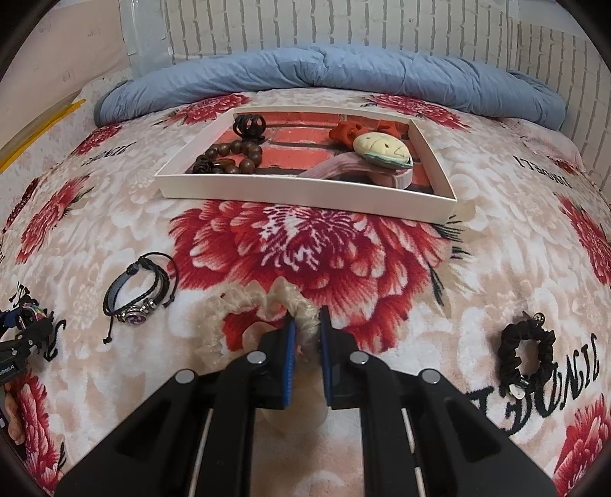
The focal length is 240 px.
(1) the depth at pixel <417, 135>?
Solution: Depth: 30.4 cm.
(2) Find the depth of pixel <473, 372>.
Solution: Pixel <473, 372> sits about 12.0 cm away.
(3) What's the as-the-crow-flies distance from pixel <219, 90> to pixel <225, 167>?
Solution: Close to 57.1 cm.
(4) Which one's nearer, pixel <367, 172> or pixel <225, 167>?
Solution: Going with pixel <367, 172>.
(5) Measure the straight-line distance from pixel <367, 172> to pixel <417, 135>.
Solution: I'd say 17.1 cm.
(6) What's nearer the camera in this picture, pixel <312, 197> or pixel <219, 90>?
Solution: The nearer one is pixel <312, 197>.
